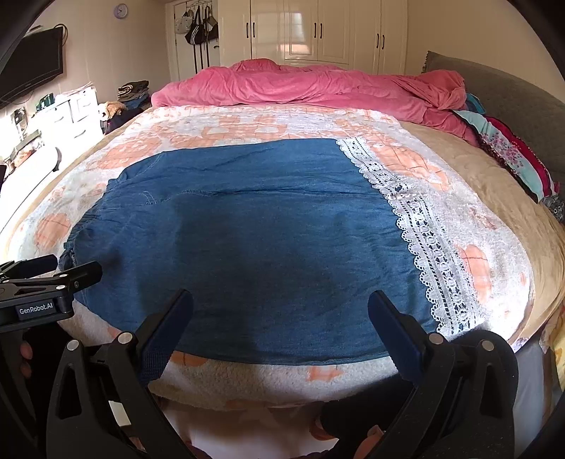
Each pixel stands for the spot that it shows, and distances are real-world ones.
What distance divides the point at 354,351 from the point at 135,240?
0.252 m

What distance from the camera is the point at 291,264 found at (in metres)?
0.198

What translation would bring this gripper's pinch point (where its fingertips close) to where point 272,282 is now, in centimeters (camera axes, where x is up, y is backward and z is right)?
(-0.8, -5.6, -0.8)

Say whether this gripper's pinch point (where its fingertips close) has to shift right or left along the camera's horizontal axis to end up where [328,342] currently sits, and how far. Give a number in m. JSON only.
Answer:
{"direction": "right", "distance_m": 0.037}

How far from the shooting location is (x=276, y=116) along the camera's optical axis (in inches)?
23.13

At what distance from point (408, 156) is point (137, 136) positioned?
0.776m

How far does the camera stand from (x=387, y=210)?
0.809ft

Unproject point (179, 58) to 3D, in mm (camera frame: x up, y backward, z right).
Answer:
(2693, -2267, -1574)

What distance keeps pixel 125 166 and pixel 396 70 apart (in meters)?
3.139

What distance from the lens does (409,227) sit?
22.7 centimetres

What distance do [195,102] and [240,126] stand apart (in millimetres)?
435

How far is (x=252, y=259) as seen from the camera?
20.2cm

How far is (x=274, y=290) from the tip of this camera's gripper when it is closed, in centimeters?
5.4

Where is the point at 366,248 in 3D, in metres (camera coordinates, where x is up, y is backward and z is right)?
(-0.017, -0.210, 0.088)

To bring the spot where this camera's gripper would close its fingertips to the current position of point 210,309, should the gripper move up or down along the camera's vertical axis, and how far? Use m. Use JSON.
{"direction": "down", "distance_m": 0.028}

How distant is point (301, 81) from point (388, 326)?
922mm

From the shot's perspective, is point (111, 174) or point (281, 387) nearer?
point (281, 387)

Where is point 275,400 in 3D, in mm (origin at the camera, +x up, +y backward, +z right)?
(-135, -135, -4)

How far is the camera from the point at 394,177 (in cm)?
32.2

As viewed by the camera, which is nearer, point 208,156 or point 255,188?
point 255,188

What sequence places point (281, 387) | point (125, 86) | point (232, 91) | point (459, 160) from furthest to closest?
point (125, 86) → point (232, 91) → point (459, 160) → point (281, 387)

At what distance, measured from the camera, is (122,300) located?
0.163 m

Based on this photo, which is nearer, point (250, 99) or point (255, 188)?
point (255, 188)

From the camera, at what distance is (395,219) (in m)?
0.236

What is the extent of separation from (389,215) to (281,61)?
2.764m

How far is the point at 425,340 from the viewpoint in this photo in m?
0.060

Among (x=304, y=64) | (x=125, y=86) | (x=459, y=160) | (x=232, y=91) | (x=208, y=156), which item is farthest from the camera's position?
(x=304, y=64)
